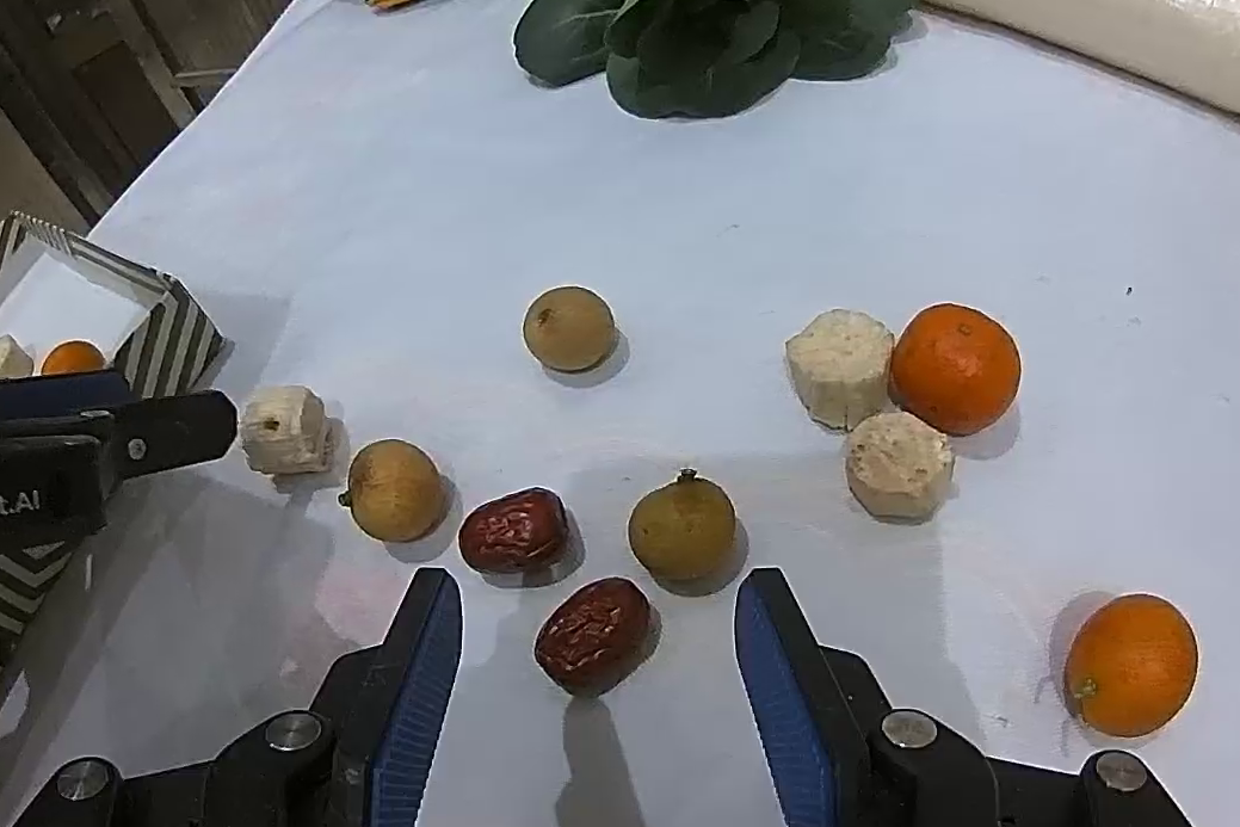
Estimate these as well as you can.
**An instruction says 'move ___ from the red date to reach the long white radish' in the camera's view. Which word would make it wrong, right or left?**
Left

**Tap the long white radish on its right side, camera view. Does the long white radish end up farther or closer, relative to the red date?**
Closer

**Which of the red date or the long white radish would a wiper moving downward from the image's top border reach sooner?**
The long white radish

